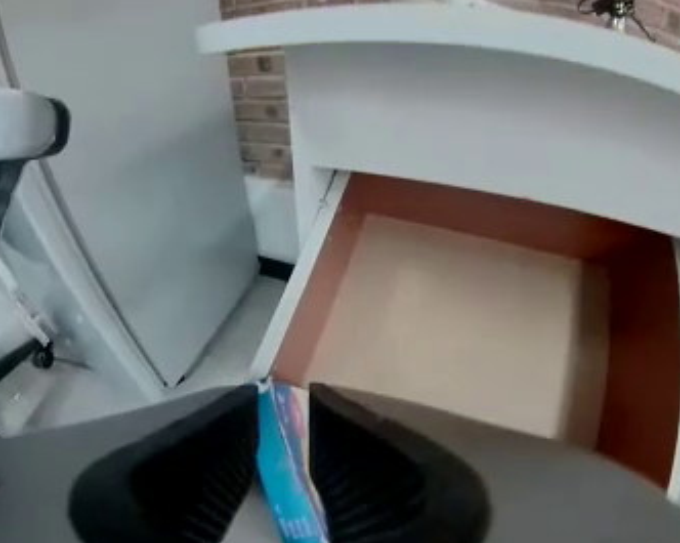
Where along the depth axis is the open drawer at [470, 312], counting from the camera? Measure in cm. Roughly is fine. 29 centimeters
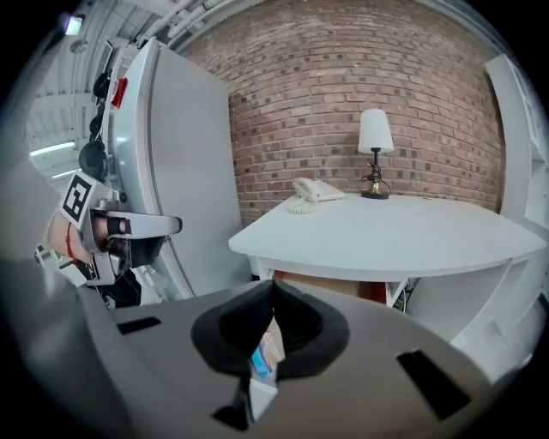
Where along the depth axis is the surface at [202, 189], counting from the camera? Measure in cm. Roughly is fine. 55 centimeters
